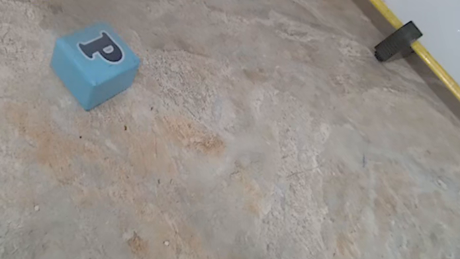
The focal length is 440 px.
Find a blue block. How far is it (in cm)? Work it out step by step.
Pixel: (92, 61)
Endpoints: (64, 85), (122, 40)
Apparent size = √((122 − 64)² + (85 − 40)²) = 73 px
True size ≈ 3.3 cm
Depth = focal length × true size / apparent size = 440 × 3.3 / 73 = 19.9 cm
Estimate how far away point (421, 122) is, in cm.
31.1
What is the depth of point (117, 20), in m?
0.252
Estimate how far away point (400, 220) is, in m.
0.247
